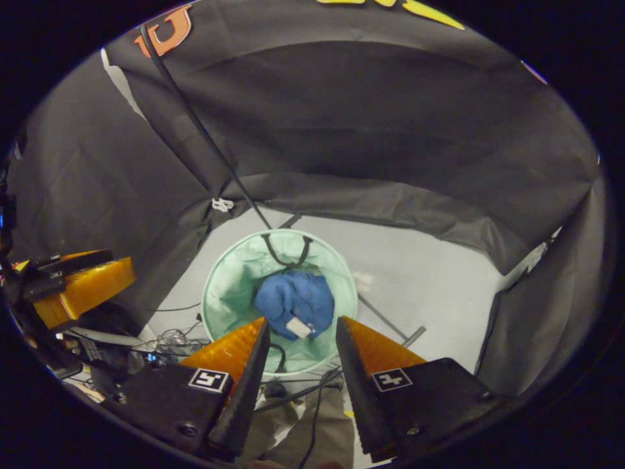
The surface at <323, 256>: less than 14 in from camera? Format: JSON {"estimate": false}
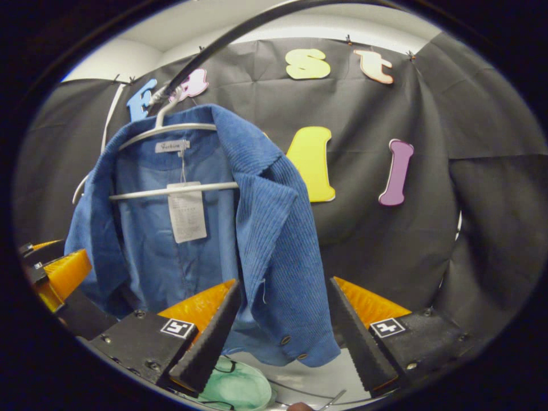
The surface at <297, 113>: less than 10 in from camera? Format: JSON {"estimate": false}
